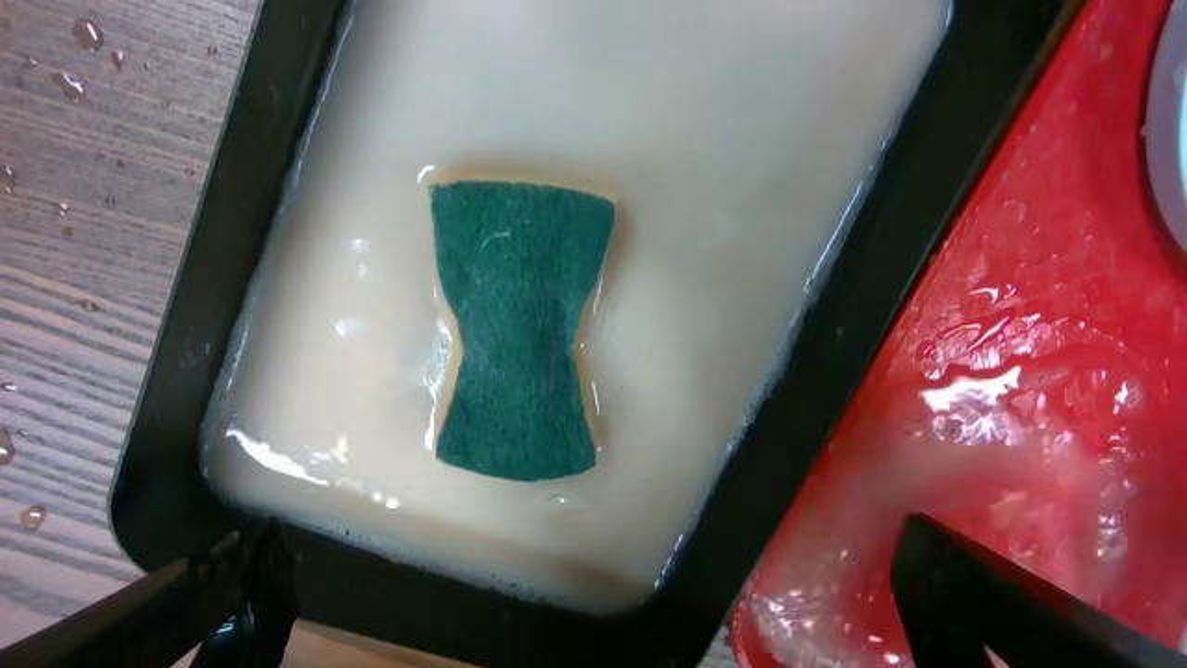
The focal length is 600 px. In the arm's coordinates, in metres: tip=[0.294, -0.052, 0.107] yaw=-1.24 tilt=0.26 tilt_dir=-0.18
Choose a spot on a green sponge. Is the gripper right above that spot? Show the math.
Green sponge: pixel (523, 329)
Where the gripper would land: (551, 371)
Error right in the image ≈ -0.008 m
Error up in the image ≈ 0.014 m
Image right, in the arm's axes = (cos(yaw), sin(yaw)) = (cos(-1.24), sin(-1.24)) = (0.325, -0.946)
Image up, in the arm's axes = (-sin(yaw), cos(yaw)) = (0.946, 0.325)
Move = error right · image right + error up · image up = -0.008 · (0.325, -0.946) + 0.014 · (0.946, 0.325) = (0.011, 0.012) m
New position = tip + move = (0.294, -0.052) + (0.011, 0.012) = (0.305, -0.040) m
Distance to move = √(0.011² + 0.012²) = 0.016 m
Lined up (within 0.02 m)? 0.016 < 0.02, so yes
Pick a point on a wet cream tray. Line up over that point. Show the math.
Wet cream tray: pixel (779, 151)
Where the gripper would land: (551, 371)
Error right in the image ≈ 0.076 m
Error up in the image ≈ 0.069 m
Image right, in the arm's axes = (cos(yaw), sin(yaw)) = (cos(-1.24), sin(-1.24)) = (0.325, -0.946)
Image up, in the arm's axes = (-sin(yaw), cos(yaw)) = (0.946, 0.325)
Move = error right · image right + error up · image up = 0.076 · (0.325, -0.946) + 0.069 · (0.946, 0.325) = (0.090, -0.049) m
New position = tip + move = (0.294, -0.052) + (0.090, -0.049) = (0.384, -0.101) m
Distance to move = √(0.090² + (-0.049)²) = 0.102 m
Lined up before moving (within 0.02 m)? 0.102 ≥ 0.02, so no
